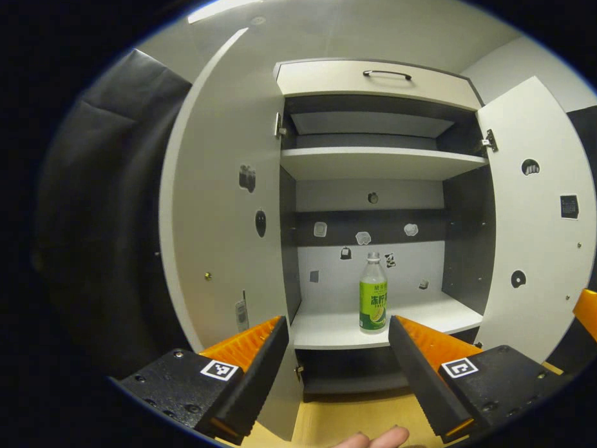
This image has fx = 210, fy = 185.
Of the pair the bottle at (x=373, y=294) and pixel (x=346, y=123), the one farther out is pixel (x=346, y=123).
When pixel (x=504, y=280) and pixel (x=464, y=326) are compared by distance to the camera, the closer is pixel (x=504, y=280).
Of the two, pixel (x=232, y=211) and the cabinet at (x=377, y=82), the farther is the cabinet at (x=377, y=82).
